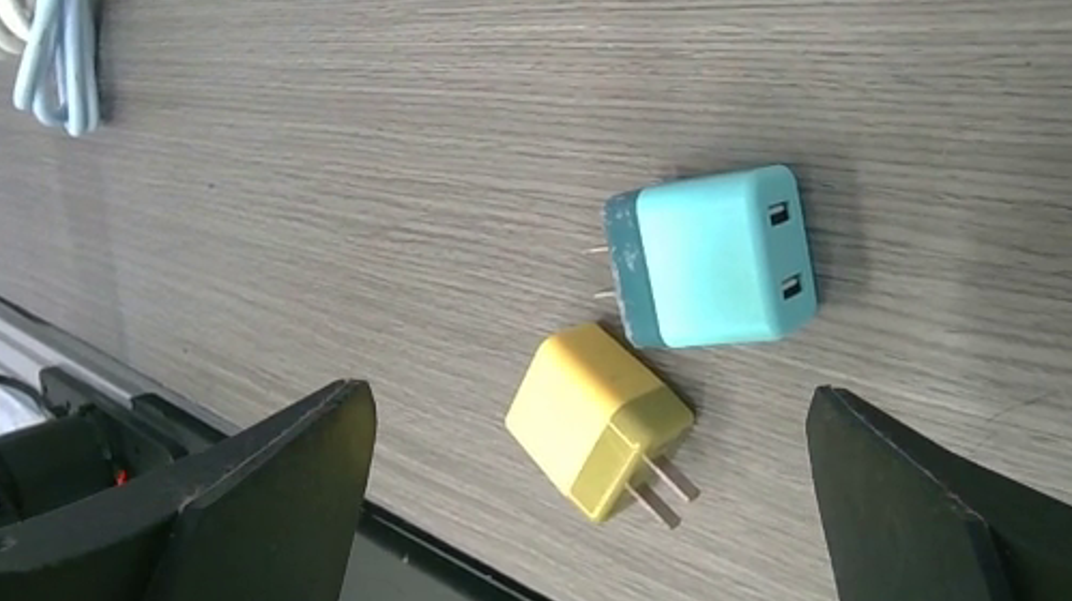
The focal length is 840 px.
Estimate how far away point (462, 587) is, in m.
0.341
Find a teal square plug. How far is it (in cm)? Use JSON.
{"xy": [718, 262], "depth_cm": 19.8}
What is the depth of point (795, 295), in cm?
20.0
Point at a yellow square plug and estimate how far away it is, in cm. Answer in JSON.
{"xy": [596, 419], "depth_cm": 23.4}
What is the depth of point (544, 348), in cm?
24.6
